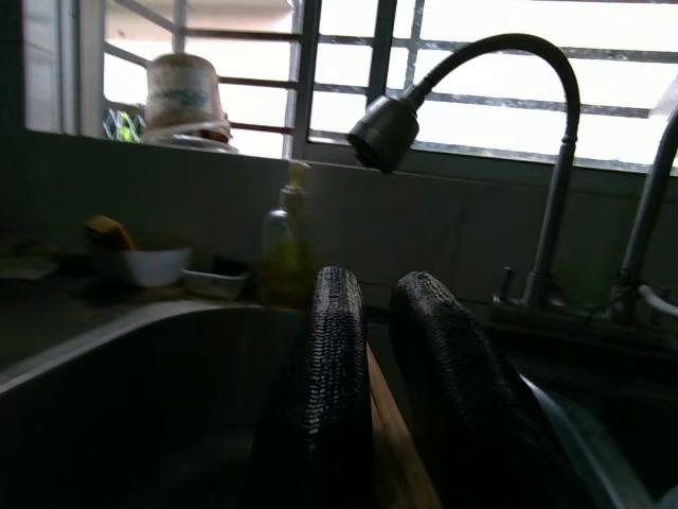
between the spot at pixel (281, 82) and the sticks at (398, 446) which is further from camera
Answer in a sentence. I think the spot at pixel (281, 82).
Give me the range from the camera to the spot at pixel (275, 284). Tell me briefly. Around 22.1 in.
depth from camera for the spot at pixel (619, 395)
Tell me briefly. About 17.6 in.
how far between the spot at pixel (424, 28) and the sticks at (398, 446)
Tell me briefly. ~26.5 in
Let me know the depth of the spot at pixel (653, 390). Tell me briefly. Roughly 18.1 in from the viewpoint.
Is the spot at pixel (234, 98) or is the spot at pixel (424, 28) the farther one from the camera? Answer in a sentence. I'd go with the spot at pixel (234, 98).
